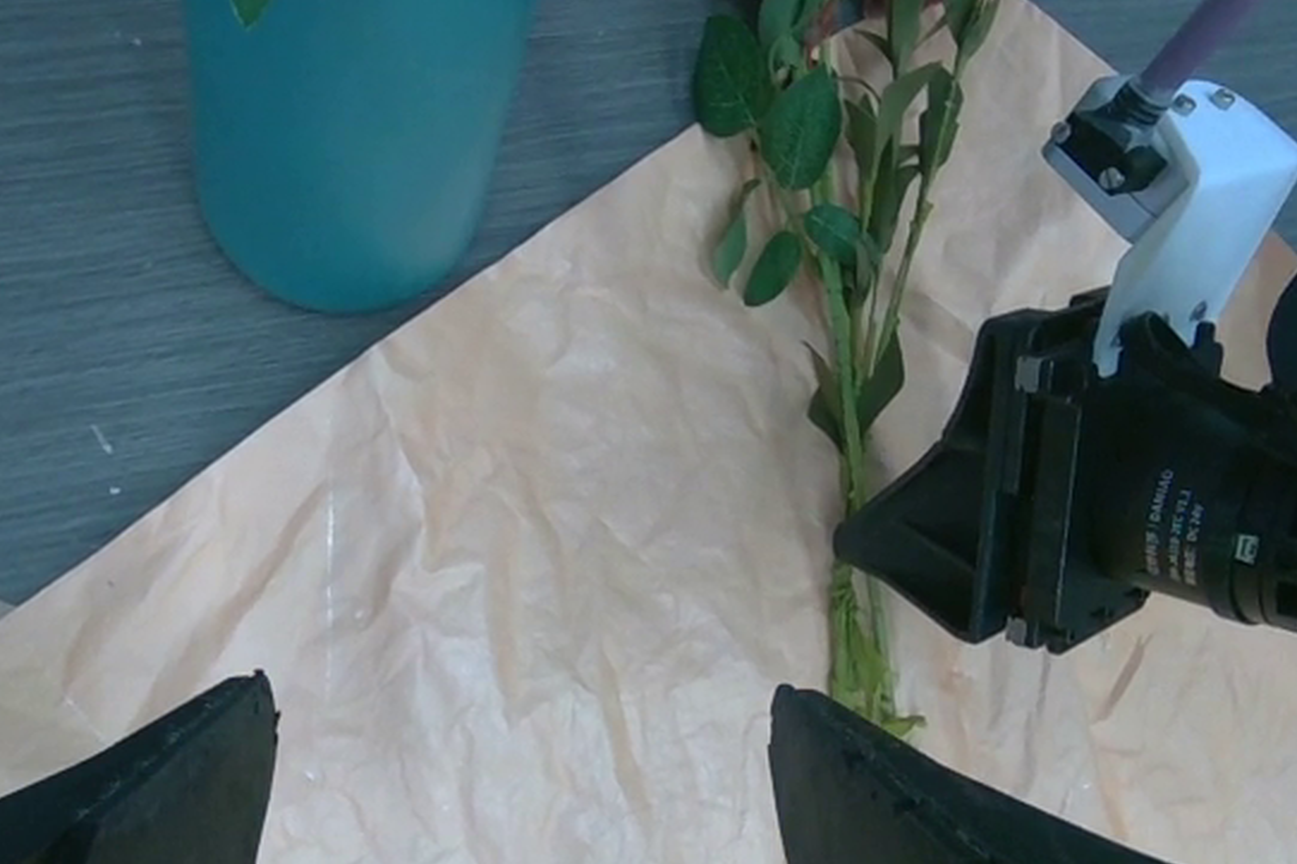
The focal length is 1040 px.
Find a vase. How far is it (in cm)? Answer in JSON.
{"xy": [348, 89], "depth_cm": 24.5}
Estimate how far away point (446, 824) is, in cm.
34.5
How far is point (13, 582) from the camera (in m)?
0.329
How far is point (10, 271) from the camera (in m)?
0.341
